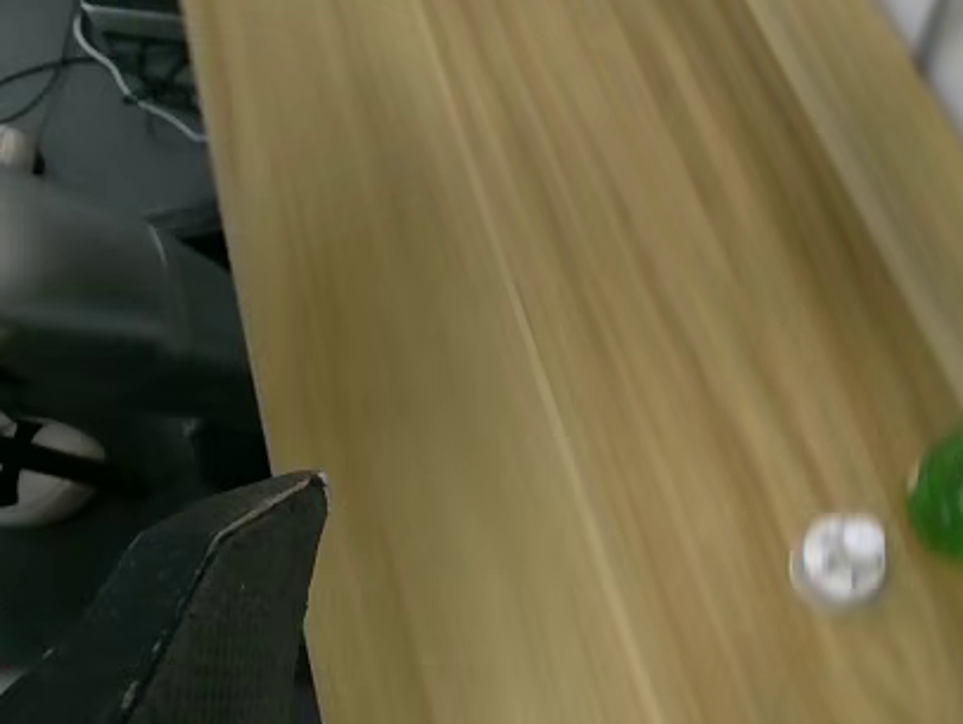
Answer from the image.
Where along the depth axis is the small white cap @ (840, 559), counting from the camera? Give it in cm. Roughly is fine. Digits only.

31

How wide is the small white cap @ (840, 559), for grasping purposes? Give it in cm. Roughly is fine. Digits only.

3

